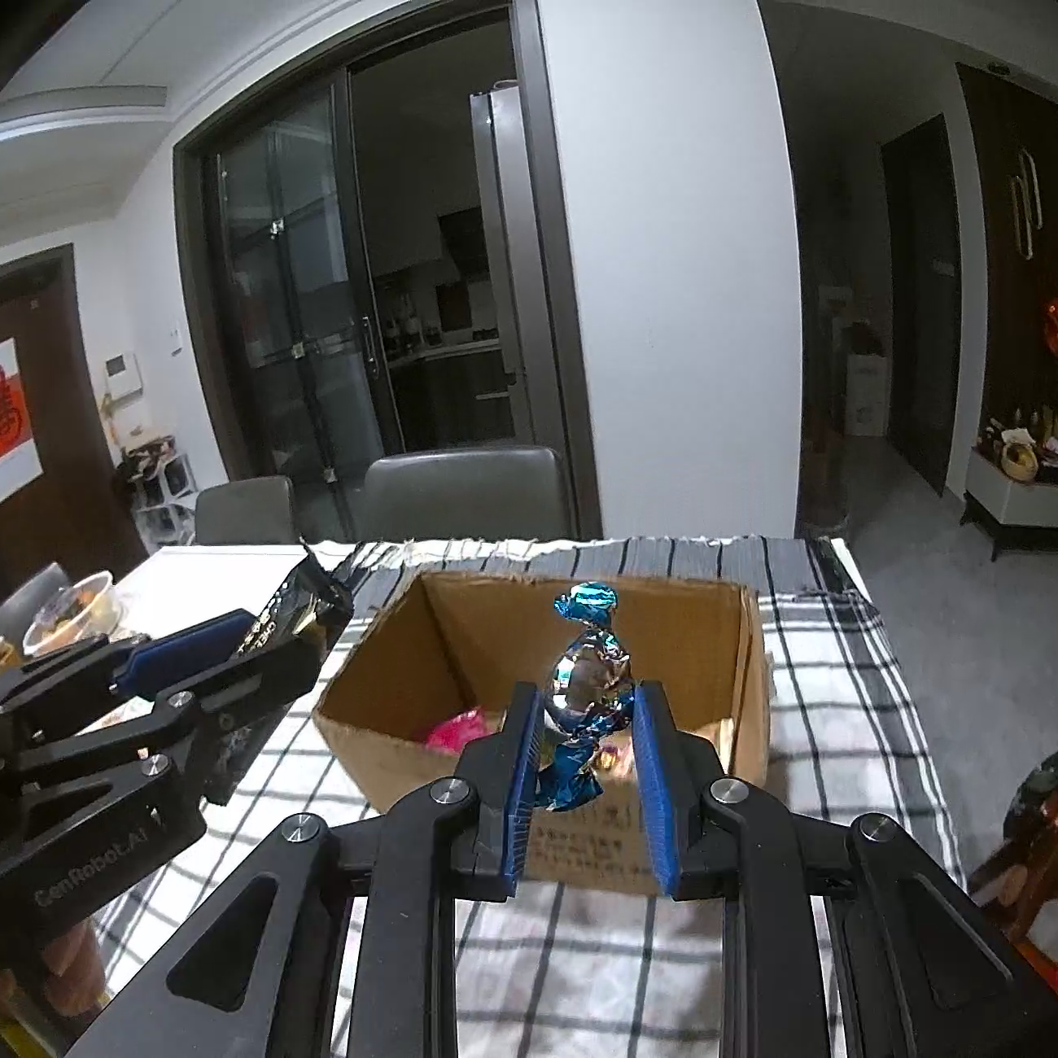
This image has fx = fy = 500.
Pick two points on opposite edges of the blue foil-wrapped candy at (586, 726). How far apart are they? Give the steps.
True span: about 6.0 cm
Edges: (579, 805), (599, 582)
Apparent span = sqrt((599 - 579)^2 + (805 - 582)^2) = 224 px
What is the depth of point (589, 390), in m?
1.332
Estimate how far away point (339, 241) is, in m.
1.272
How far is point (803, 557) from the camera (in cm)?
58.5
